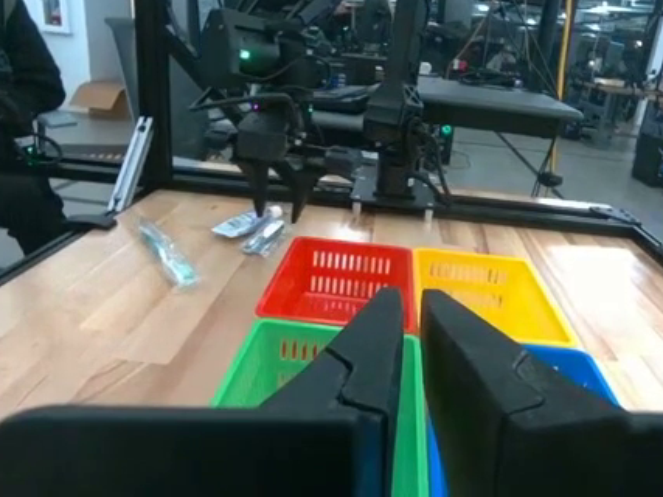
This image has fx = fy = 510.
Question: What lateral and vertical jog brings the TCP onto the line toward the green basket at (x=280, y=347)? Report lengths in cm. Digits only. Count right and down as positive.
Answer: -7.5, 14.5

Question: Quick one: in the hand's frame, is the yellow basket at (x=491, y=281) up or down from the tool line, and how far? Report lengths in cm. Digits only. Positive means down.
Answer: 17.2

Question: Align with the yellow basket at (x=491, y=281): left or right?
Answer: right

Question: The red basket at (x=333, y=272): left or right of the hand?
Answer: left

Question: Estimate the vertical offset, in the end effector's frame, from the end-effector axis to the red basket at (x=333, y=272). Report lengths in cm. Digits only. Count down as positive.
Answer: 16.3

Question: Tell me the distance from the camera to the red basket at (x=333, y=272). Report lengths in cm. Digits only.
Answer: 48.9

